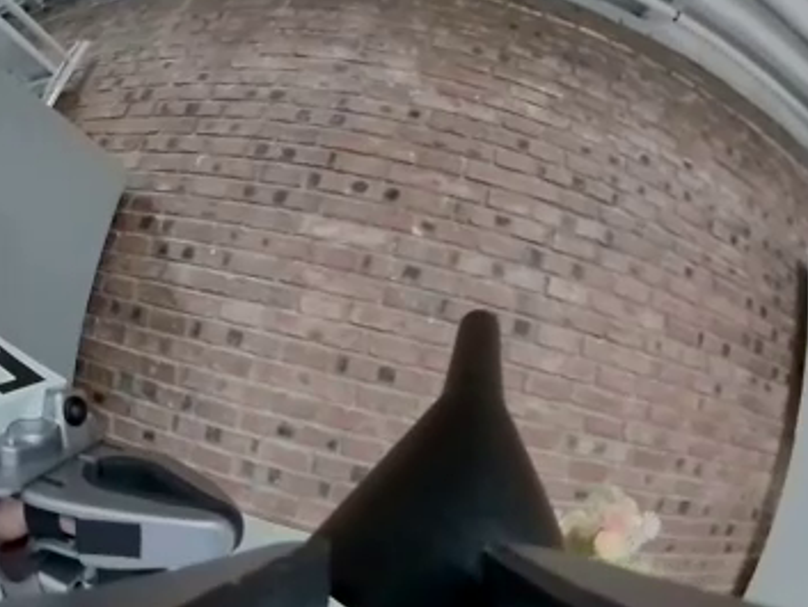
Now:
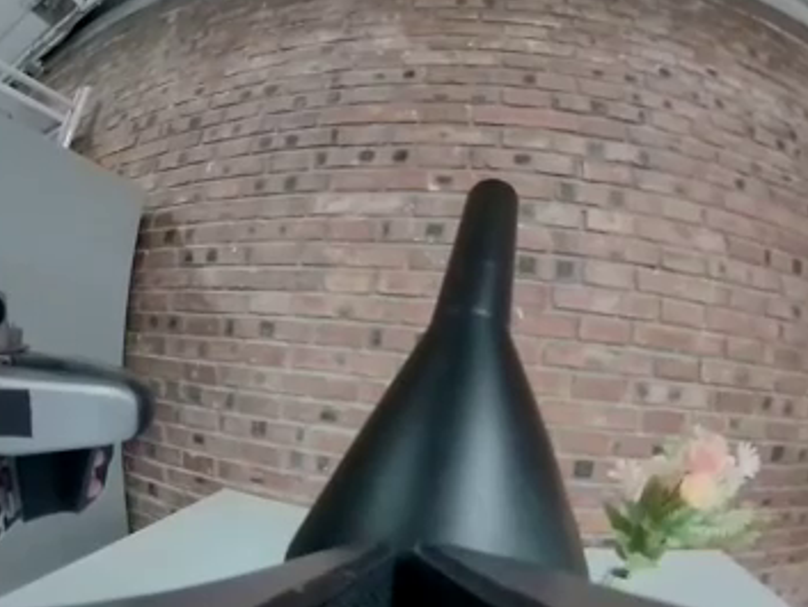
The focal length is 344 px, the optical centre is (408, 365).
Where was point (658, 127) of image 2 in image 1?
[627, 210]
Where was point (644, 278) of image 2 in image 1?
[588, 345]
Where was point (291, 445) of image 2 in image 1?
[245, 455]
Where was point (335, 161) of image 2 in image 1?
[328, 185]
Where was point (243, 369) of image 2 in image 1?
[205, 374]
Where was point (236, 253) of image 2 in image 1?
[214, 255]
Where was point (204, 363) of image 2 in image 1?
[165, 360]
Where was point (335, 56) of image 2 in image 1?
[346, 76]
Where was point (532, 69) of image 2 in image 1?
[527, 135]
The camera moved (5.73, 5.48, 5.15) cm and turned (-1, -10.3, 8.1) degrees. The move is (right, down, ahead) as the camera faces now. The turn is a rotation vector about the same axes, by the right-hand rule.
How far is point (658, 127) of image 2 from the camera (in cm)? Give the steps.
Same point in image 1: (627, 210)
Lens distortion: too large to triangulate
Depth: about 62.7 cm
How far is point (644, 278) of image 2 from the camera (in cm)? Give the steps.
Same point in image 1: (588, 345)
Lens distortion: too large to triangulate
Depth: about 64.7 cm
